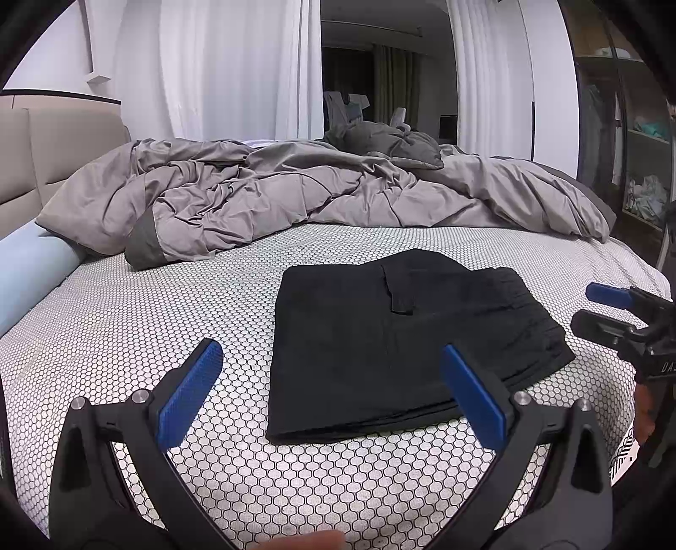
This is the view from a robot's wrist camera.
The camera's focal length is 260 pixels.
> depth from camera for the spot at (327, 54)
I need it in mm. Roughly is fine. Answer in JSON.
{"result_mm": 2515}
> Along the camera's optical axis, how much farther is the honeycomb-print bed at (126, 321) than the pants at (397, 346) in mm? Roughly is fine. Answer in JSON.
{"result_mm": 60}
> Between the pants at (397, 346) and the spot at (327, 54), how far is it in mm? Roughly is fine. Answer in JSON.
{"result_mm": 3603}
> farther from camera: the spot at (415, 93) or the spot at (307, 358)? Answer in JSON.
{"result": "spot at (415, 93)"}
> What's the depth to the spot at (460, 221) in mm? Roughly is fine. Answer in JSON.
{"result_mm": 628}
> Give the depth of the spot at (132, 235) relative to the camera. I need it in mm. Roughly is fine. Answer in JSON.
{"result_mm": 453}
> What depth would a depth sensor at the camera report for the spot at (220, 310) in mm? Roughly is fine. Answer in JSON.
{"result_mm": 326}
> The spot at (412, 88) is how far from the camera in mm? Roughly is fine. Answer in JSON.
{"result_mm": 2775}
